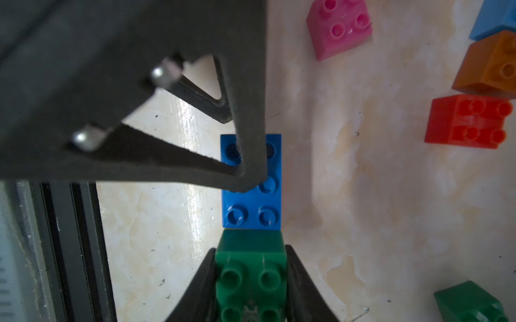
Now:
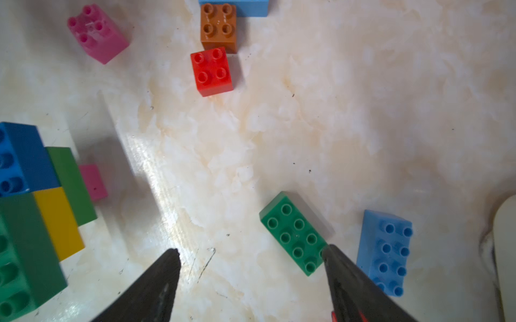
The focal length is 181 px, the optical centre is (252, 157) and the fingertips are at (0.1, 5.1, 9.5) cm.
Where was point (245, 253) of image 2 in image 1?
out of view
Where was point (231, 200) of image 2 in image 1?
[407, 268]
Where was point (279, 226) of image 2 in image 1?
out of view
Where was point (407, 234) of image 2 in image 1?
out of view
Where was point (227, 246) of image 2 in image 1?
[383, 311]
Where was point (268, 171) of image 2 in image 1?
[465, 253]
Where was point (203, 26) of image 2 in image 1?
[490, 60]
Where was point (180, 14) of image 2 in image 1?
[439, 25]
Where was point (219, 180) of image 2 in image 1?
[403, 242]
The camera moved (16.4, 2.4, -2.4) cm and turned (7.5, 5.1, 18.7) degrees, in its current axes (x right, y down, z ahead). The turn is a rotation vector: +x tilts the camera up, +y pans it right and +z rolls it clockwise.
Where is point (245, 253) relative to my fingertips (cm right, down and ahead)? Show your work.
Same point in image 1: out of view, so can't triangulate
Depth by eye ≈ 17.9 cm
Right of the camera ≈ -0.7 cm
Down from the camera ≈ 8.9 cm
Offset = (right, down, depth) - fingertips = (-0.7, 8.9, 17.9) - (0.1, 5.1, 9.5) = (-0.8, 3.8, 8.4) cm
Between the fingers? no
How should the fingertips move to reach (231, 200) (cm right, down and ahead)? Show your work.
Same point in image 1: (407, 268)
Lens distortion: small
With the camera's turn undone = (407, 268) rotated by (-7.5, -5.1, -18.7) degrees = (421, 238)
Shift in x = 421 - 231 = 190 px
Pixels from centre = 421 - 252 = 169 px
Depth = (focal length * move right - pixels from centre * move ahead) / shift = (181 * 16.4 - 169 * (-2.4)) / 190 = (2968.4 - (-405.6)) / 190 = 3374 / 190 = 17.8 cm
Right of the camera ≈ -2.1 cm
Down from the camera ≈ 4.0 cm
Offset = (right, down, depth) - fingertips = (-2.1, 4.0, 17.8) - (0.1, 5.1, 9.5) = (-2.2, -1.1, 8.3) cm
Between the fingers? no
